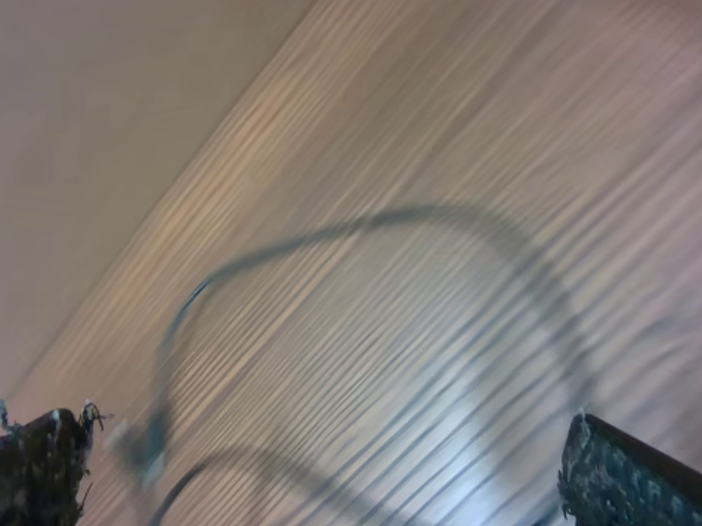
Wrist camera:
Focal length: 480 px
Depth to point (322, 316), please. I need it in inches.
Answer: 11.3 inches
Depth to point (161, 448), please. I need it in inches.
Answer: 12.7 inches
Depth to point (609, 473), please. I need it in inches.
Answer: 3.2 inches
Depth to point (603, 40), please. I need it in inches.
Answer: 9.8 inches
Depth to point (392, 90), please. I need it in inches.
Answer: 12.0 inches
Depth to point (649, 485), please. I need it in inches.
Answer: 2.8 inches
